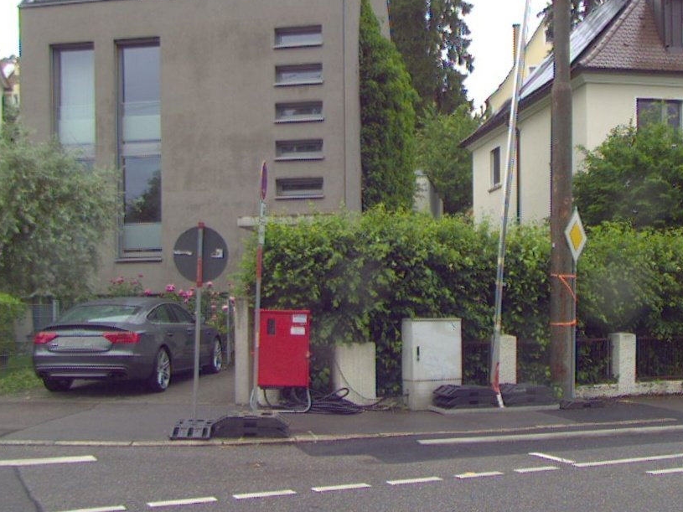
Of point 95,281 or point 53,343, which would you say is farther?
point 95,281

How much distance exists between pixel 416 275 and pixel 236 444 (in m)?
4.16

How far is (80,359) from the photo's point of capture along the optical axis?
11.7m

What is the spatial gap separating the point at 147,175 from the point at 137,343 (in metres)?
11.1

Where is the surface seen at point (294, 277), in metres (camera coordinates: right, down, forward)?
(-0.64, 0.30, 11.34)

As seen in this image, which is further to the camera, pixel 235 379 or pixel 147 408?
pixel 235 379

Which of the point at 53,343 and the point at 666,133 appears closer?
the point at 53,343

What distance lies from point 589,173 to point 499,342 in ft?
28.6

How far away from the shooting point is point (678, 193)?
18.4 metres

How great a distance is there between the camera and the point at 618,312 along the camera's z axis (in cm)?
1384

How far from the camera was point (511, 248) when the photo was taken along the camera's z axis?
12690 millimetres

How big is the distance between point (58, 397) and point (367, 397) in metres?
4.21

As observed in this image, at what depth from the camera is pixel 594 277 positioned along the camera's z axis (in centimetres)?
1307

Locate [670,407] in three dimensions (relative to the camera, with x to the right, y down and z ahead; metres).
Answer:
(4.62, 2.05, 11.36)

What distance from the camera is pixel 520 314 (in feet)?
41.6

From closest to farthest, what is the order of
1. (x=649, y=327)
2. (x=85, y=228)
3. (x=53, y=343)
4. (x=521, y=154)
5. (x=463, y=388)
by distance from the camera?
(x=463, y=388)
(x=53, y=343)
(x=649, y=327)
(x=85, y=228)
(x=521, y=154)

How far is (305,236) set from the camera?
1159 centimetres

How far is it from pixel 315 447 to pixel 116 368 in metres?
4.55

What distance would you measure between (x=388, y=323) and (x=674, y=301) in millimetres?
5537

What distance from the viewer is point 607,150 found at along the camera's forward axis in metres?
19.1

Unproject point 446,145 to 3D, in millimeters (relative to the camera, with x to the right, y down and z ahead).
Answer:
(5154, -5165, 40696)

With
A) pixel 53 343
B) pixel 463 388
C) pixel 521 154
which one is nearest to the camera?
pixel 463 388

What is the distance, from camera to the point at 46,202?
1518 cm
